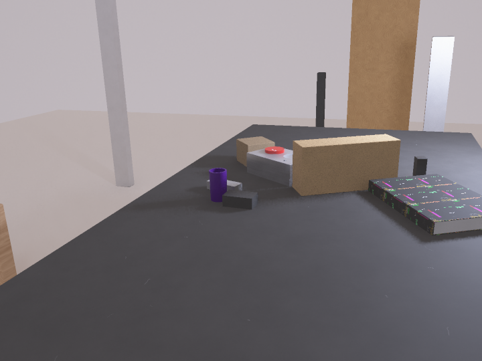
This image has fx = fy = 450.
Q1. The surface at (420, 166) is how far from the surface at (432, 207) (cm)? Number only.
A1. 24

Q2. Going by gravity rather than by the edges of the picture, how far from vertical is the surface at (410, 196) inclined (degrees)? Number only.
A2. 90

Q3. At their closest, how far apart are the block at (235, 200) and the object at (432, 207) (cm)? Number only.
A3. 25

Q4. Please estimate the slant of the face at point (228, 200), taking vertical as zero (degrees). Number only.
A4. 1

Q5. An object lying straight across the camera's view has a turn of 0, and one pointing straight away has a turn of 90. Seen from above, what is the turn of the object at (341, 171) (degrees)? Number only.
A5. 12

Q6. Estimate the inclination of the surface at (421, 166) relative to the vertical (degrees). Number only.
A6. 0

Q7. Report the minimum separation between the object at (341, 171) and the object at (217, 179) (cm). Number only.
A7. 15

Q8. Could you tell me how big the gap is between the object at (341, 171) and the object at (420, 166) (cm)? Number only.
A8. 6

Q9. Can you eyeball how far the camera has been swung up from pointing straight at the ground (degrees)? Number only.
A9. 72

